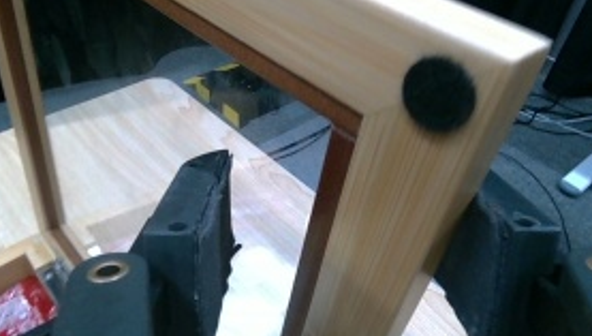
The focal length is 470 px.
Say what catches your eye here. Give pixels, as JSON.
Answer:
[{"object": "lid", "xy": [370, 33]}]

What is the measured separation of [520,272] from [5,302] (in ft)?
1.02

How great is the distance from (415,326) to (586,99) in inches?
73.77

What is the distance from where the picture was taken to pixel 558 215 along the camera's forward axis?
4.554ft

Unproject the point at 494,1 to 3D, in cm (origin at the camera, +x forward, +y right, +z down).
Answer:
(171.0, 73.7, -61.9)

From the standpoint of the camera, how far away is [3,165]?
0.44m

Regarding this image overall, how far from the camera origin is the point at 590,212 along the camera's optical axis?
4.628ft

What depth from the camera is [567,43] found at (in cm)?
176.0

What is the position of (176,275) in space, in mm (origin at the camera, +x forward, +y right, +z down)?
(70, -18, 16)

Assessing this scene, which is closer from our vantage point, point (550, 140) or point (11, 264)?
point (11, 264)

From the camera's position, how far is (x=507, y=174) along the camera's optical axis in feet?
4.91

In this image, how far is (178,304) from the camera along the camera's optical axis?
7.1 cm

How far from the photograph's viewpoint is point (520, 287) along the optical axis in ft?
0.24

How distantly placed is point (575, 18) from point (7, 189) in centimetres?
197.9

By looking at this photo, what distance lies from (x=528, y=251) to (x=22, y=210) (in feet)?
1.43

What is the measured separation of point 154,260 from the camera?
69mm

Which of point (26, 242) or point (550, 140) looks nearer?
point (26, 242)
